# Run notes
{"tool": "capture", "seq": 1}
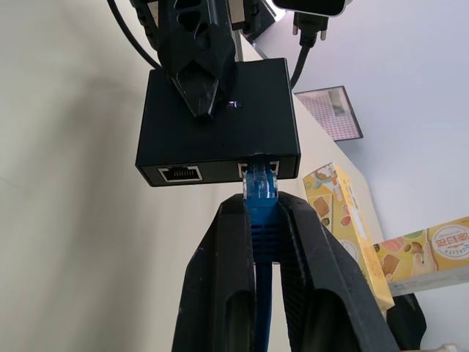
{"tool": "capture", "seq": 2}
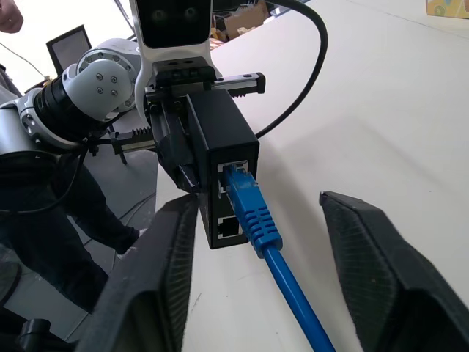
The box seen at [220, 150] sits 11.2 centimetres from the camera.
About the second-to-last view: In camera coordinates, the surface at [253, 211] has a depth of 9.2 centimetres.
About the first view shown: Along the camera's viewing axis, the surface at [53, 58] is 21.3 centimetres out.
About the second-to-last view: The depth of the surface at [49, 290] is 14.8 centimetres.
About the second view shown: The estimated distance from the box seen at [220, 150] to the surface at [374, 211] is 5.8 centimetres.
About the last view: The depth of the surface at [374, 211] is 7.8 centimetres.
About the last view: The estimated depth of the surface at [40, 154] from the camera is 27.0 centimetres.
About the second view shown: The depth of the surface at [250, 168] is 12.0 centimetres.
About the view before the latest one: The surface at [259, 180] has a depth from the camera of 10.7 centimetres.
